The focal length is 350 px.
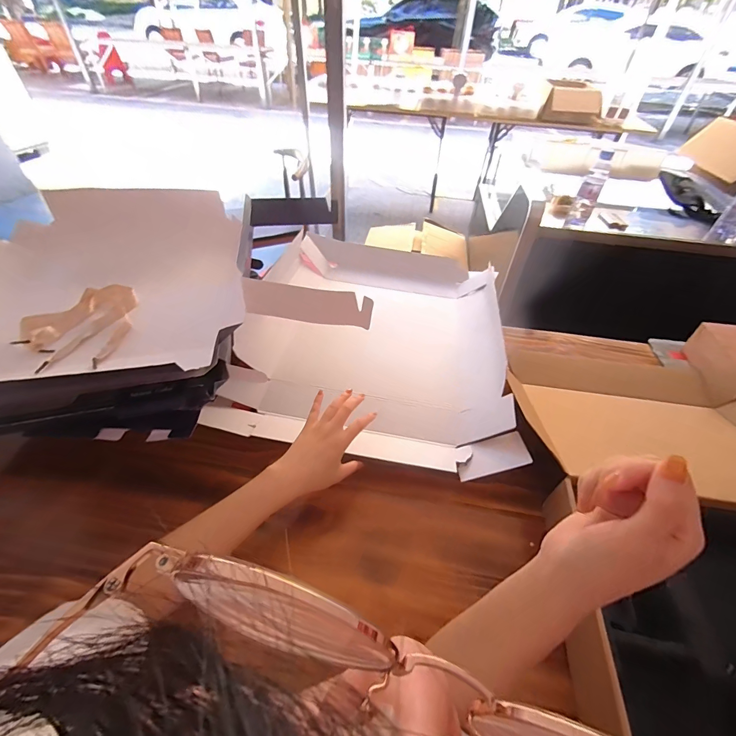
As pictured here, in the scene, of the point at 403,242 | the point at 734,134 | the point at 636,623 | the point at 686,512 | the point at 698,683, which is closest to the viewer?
the point at 686,512

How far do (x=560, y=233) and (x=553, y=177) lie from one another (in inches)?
17.28

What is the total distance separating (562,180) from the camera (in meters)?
1.340

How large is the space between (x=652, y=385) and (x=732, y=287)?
0.804m

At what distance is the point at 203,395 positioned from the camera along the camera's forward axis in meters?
0.496

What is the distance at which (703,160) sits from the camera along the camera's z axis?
1469 millimetres

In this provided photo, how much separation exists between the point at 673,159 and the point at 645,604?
1.911m

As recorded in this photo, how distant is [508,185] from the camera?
177.0cm

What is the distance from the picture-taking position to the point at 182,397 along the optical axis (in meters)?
0.478

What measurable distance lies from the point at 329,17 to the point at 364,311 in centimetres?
217.3

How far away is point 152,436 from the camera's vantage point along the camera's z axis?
0.486m

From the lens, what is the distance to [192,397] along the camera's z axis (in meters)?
0.486

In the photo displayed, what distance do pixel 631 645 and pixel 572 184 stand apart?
1437 mm

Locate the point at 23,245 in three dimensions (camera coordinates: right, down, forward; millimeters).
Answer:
(-613, -219, 631)

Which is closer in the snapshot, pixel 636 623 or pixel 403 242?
pixel 636 623

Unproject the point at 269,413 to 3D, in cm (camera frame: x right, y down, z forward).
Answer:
(-16.5, 7.5, 59.2)

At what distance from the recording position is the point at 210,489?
0.517 meters

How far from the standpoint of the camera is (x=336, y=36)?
5.870 feet

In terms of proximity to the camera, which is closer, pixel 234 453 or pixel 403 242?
pixel 234 453

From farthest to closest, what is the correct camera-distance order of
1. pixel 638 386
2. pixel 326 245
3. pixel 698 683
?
pixel 326 245 > pixel 638 386 > pixel 698 683

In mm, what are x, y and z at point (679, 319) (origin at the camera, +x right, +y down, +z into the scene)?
(1112, -173, 1267)

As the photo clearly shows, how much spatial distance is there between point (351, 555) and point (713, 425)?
658 mm

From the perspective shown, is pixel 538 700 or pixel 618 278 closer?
pixel 538 700
